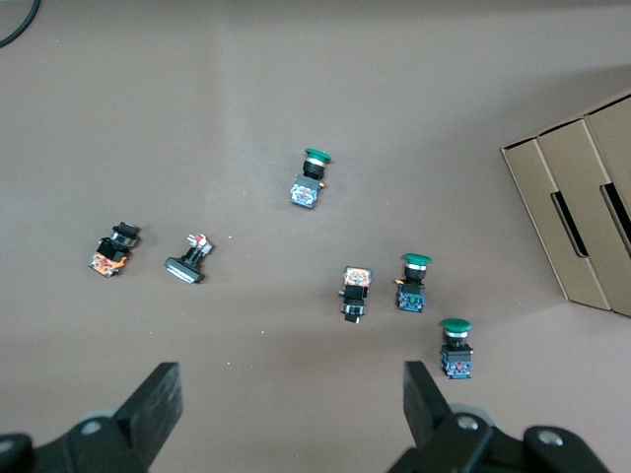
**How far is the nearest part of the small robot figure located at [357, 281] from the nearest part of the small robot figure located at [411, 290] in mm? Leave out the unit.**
36

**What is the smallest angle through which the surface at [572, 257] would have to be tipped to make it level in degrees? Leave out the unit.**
89

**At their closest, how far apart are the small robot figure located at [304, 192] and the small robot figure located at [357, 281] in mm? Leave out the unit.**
95

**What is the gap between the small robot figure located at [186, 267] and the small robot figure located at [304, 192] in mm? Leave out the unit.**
127

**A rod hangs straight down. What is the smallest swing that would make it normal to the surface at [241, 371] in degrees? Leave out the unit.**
0

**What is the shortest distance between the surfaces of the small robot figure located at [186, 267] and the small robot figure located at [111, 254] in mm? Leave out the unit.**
53

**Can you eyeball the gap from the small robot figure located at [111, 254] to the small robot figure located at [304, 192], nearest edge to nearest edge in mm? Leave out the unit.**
216

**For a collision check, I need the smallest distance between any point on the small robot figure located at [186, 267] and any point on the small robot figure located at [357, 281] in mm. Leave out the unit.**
186

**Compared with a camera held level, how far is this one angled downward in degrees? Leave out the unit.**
88

